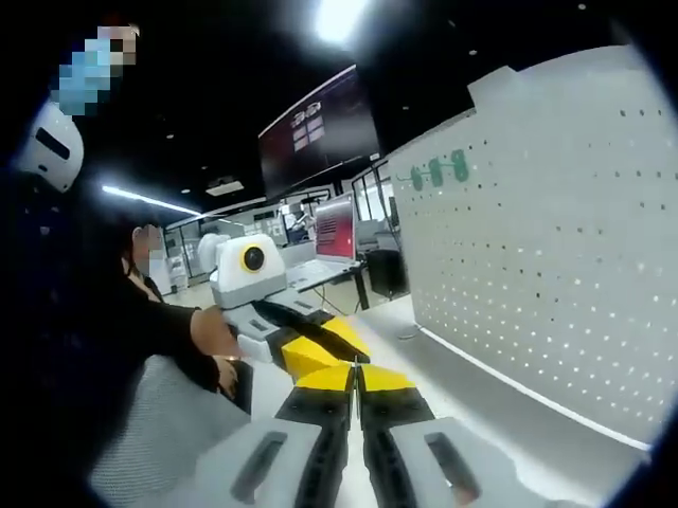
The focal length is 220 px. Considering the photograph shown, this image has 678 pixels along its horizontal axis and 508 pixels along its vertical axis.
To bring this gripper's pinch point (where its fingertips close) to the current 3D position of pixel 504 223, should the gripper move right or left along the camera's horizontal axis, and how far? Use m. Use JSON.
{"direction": "right", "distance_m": 0.168}

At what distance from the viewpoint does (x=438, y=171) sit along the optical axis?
30.2 cm

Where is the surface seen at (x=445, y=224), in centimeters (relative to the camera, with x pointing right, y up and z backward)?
(14.3, 5.4, -32.2)

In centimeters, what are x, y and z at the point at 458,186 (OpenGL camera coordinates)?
(14.6, 10.1, -27.4)

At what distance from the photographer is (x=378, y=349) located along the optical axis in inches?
17.16

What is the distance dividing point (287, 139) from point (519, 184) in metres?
0.826

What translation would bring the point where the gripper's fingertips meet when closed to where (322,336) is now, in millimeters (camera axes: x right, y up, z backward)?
(-34, -3, -35)

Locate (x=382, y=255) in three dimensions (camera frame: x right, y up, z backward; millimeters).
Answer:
(355, 51, -2611)

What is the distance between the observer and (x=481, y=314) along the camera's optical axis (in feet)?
0.943

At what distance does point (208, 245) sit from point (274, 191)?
0.775m

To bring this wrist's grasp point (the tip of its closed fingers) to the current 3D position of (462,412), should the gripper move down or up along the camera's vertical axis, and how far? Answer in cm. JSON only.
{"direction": "down", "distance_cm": 15.1}

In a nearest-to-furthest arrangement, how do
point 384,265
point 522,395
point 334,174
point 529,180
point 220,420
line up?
point 529,180
point 522,395
point 220,420
point 334,174
point 384,265

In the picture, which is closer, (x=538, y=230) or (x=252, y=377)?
(x=538, y=230)

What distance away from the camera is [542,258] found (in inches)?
6.97

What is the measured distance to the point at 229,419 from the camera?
0.240 meters

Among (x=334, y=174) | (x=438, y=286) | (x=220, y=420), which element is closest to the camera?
(x=220, y=420)

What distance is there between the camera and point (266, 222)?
566.1 cm

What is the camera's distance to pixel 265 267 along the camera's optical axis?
0.206 metres

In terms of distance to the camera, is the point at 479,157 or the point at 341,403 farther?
the point at 479,157

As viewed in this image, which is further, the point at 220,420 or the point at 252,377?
the point at 252,377

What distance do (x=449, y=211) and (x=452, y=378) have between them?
263mm

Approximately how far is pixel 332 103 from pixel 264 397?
819mm

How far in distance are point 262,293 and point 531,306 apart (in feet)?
0.992

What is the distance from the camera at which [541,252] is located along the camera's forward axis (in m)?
0.177

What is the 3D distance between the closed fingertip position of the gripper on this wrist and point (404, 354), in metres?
0.315

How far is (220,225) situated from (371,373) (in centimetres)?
631.1

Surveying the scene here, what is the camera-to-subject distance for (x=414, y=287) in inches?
18.00
